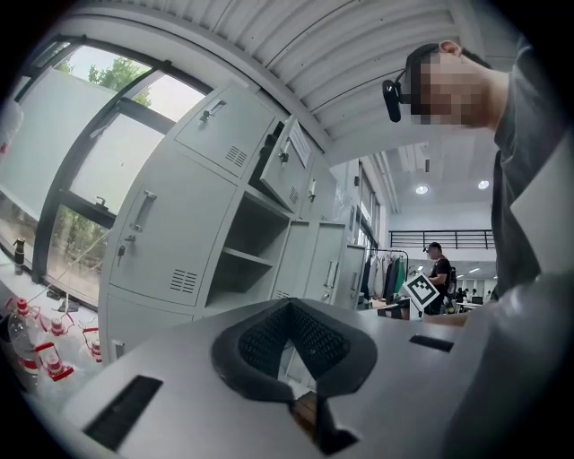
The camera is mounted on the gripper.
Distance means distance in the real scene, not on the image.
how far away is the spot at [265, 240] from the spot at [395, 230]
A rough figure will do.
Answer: Approx. 655 cm
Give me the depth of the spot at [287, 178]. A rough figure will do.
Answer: Approx. 56 cm
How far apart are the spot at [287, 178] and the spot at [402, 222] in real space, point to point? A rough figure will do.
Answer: Approx. 671 cm
